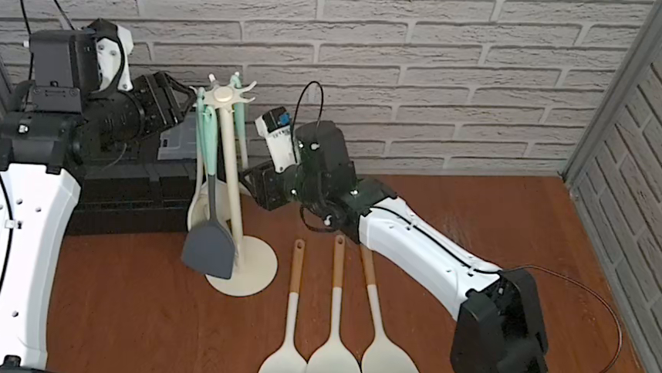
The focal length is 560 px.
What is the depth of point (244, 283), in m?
1.047
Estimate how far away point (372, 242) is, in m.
0.707
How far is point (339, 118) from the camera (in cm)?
114.2
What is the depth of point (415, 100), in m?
1.133
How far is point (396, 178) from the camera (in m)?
1.241
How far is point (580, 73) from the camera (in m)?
1.079
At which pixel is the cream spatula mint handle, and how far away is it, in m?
(239, 111), 0.830 m
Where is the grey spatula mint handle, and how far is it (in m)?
(209, 248), 0.916 m
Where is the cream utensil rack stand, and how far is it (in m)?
(255, 268), 1.066 m
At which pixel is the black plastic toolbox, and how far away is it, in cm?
(129, 198), 102.6 cm
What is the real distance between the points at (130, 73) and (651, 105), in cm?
92.5
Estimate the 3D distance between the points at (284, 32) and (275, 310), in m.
0.504
